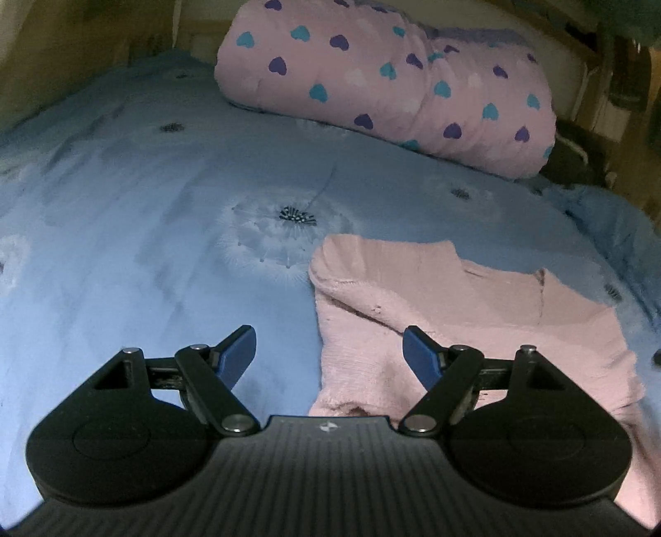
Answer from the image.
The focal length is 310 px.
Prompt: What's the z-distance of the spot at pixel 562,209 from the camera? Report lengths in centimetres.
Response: 67 centimetres.

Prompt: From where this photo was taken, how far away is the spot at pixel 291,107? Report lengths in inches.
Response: 25 inches.

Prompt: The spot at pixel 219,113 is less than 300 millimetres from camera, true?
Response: No.

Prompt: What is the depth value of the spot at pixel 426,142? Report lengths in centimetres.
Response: 64 centimetres.

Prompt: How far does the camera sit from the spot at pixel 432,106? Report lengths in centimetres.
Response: 58 centimetres.

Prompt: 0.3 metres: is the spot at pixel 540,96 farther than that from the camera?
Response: Yes.

